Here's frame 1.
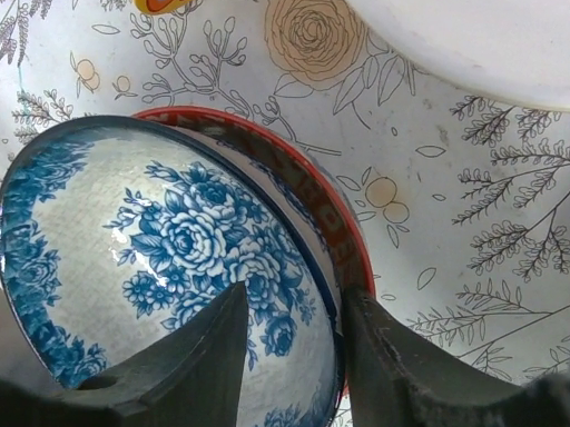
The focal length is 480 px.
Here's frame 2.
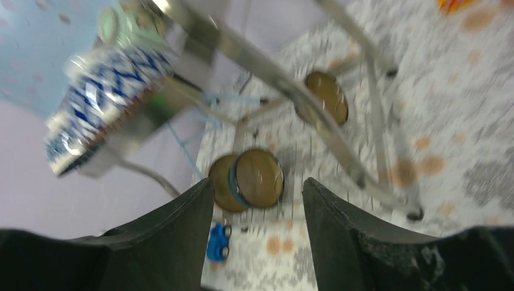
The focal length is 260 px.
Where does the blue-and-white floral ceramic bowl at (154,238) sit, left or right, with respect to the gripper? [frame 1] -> Left
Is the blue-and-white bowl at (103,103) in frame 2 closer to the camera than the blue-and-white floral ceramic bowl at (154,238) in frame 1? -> Nope
